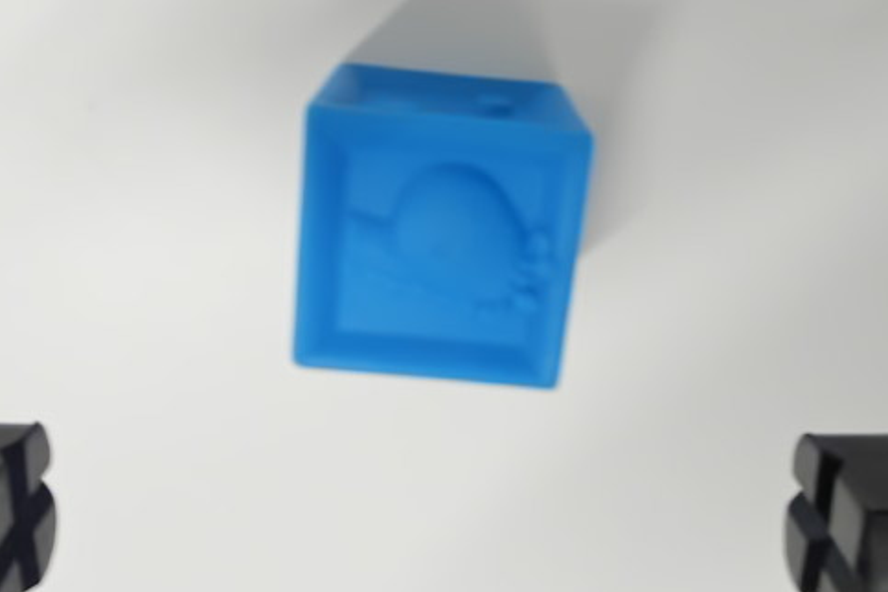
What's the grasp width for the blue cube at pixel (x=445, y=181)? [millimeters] 52
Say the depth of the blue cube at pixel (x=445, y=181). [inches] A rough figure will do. 7
